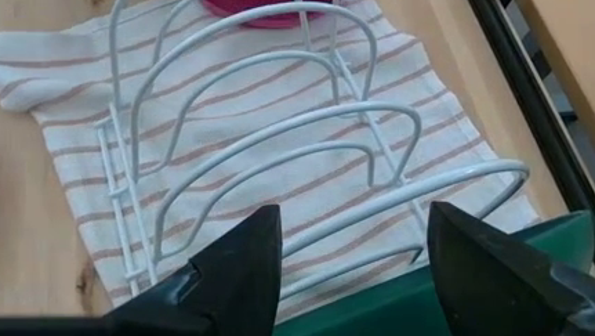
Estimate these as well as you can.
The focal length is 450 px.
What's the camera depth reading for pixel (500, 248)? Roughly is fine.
~78 mm
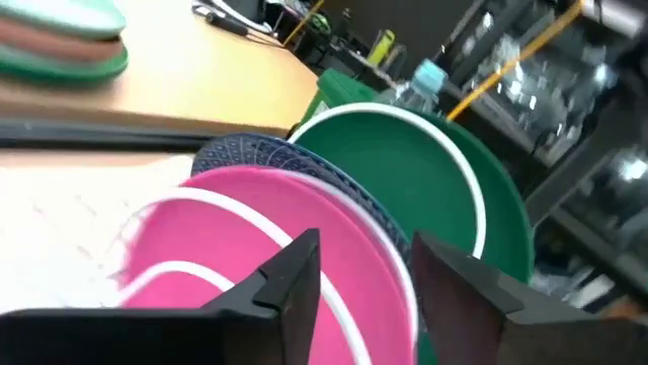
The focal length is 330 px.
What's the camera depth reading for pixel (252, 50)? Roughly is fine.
~1212 mm
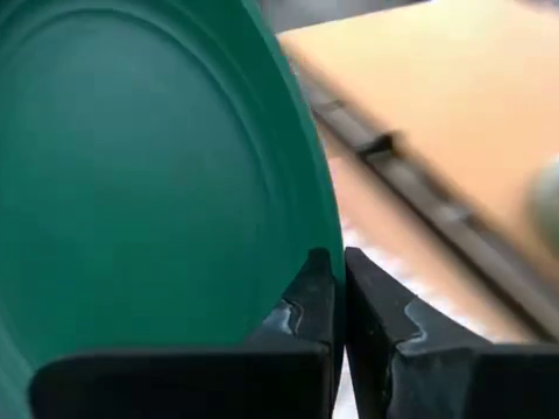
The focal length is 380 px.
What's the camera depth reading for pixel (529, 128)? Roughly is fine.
~598 mm
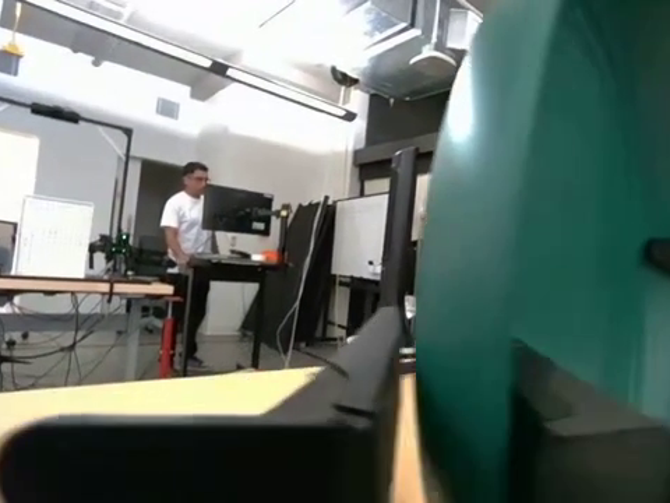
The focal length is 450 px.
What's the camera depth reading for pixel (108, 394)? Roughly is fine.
~933 mm
